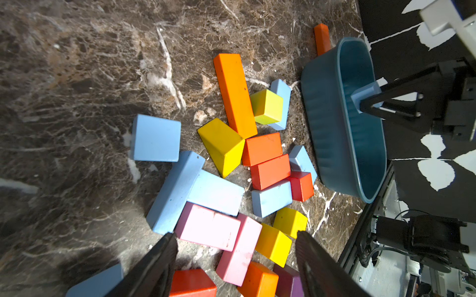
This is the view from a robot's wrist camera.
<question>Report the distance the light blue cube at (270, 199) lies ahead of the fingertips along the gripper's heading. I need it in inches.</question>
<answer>3.6</answer>
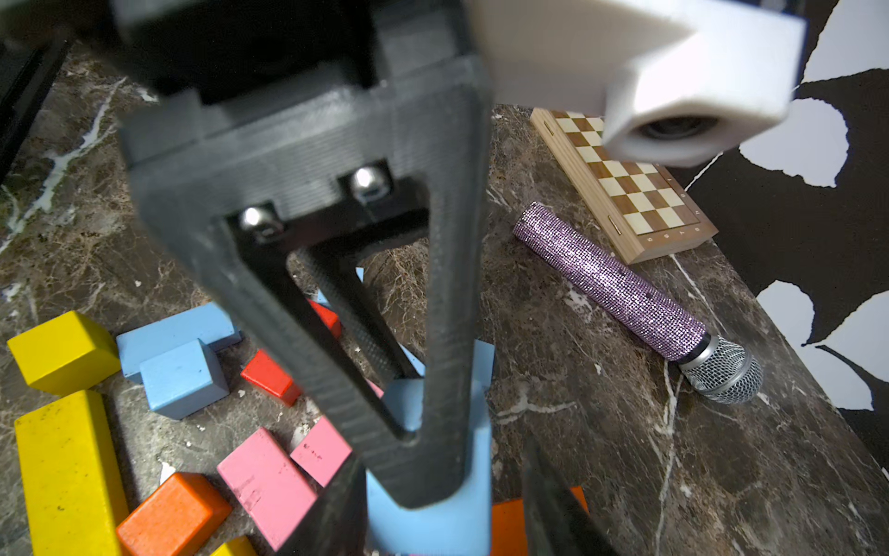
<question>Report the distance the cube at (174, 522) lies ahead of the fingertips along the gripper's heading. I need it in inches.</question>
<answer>0.9</answer>
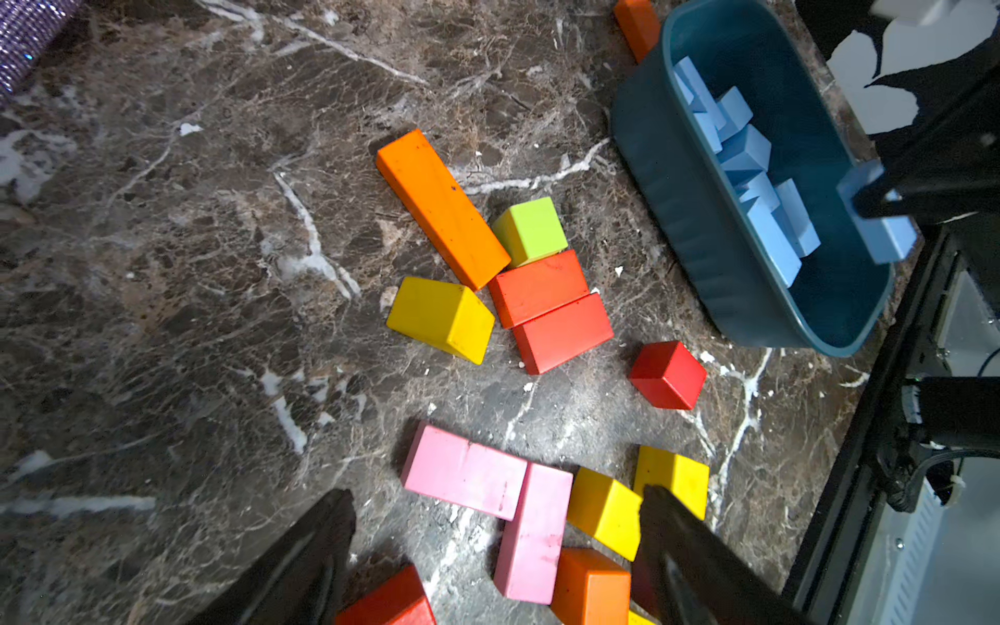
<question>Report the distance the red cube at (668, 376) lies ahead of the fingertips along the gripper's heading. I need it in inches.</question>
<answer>4.3</answer>
